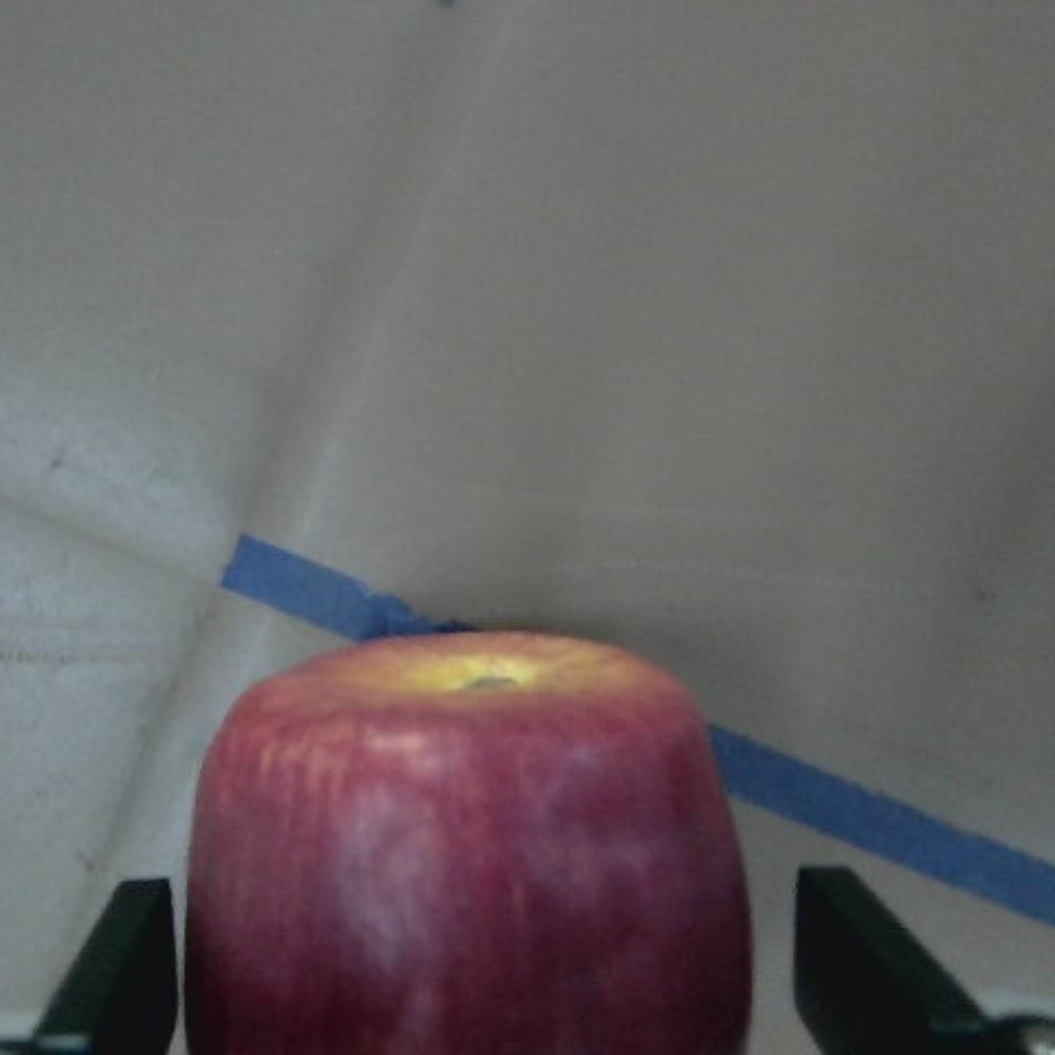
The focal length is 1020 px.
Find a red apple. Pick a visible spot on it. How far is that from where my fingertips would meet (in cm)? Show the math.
Where the fingertips would meet: pixel (477, 895), depth ~ 16.0 cm
Red apple: pixel (469, 847), depth ~ 11.7 cm
Ahead = object depth - fingertip depth = 11.7 - 16.0 = -4.3 cm
Right of the fingertips ~ -0.4 cm
Down from the fingertips ~ -2.1 cm
Straight-line distance = sqrt(ahead**2 + right**2 + down**2) = sqrt((-4.3)**2 + (-0.4)**2 + (-2.1)**2) = 4.8 cm
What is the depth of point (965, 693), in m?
0.170
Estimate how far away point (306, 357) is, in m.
0.173
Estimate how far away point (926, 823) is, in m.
0.172
